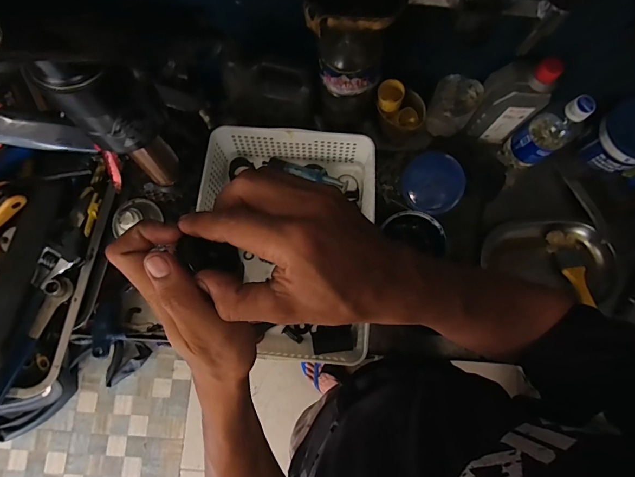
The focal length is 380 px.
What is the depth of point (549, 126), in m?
0.553
